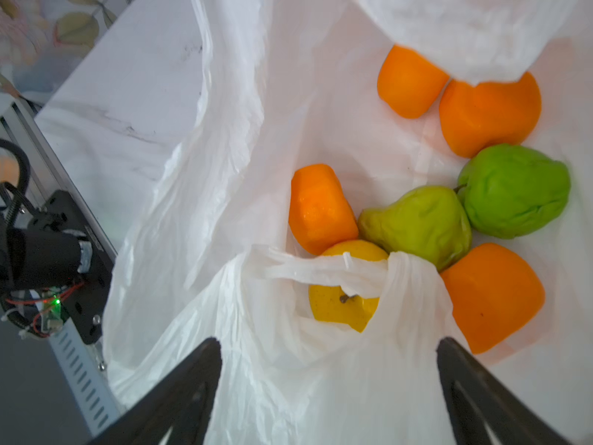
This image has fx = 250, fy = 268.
Moving the yellow-green fruit seen at (353,312) only sideways to close the gap with the green fruit seen at (514,186), does it go right or left?
A) left B) right
B
Which answer, right or left, is the mistaken side of the gripper where the green fruit seen at (514,186) sits in the camera view?
A) left B) right
A
